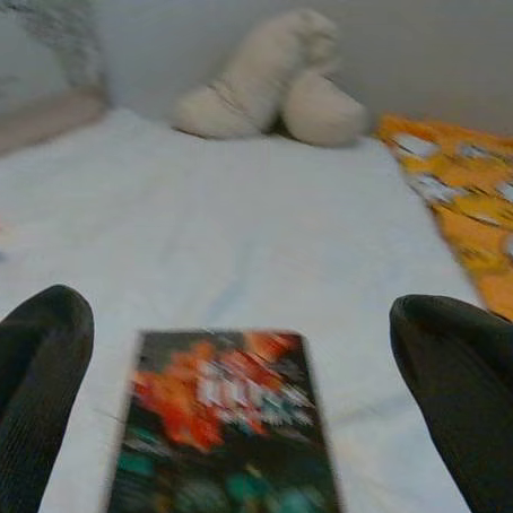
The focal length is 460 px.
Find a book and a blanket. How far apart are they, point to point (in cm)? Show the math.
Book: at (223, 460), depth ≈ 27.5 cm
Blanket: at (494, 191), depth ≈ 79.0 cm
Offset across the image ≈ 54.9 cm
Depth offset = 79.0 − 27.5 = 51.5 cm
Total distance = √(offset across the image² + depth offset²) = √(54.9² + 51.5²) = 75.3 cm
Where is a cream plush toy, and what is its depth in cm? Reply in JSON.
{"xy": [278, 72], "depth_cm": 101.0}
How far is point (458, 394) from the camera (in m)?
0.078
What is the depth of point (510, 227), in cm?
65.1
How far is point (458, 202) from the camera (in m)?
0.734
